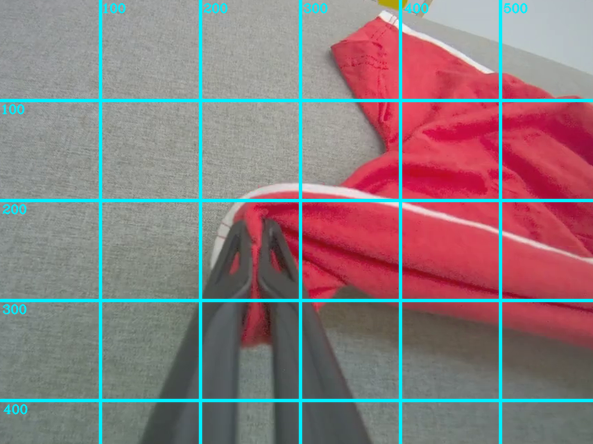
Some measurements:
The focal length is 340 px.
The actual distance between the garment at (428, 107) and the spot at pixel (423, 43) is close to 0.085m.
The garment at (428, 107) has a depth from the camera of 0.254m.
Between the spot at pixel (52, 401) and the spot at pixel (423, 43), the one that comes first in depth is the spot at pixel (52, 401).
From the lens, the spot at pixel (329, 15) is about 0.317m away.
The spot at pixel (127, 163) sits 0.168m from the camera.
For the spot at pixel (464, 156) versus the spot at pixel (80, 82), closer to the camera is the spot at pixel (80, 82).
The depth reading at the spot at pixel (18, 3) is 0.200m.
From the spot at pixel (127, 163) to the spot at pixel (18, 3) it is 0.165m.
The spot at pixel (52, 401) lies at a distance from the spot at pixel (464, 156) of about 0.245m.
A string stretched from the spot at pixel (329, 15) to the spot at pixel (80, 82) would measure 0.236m.
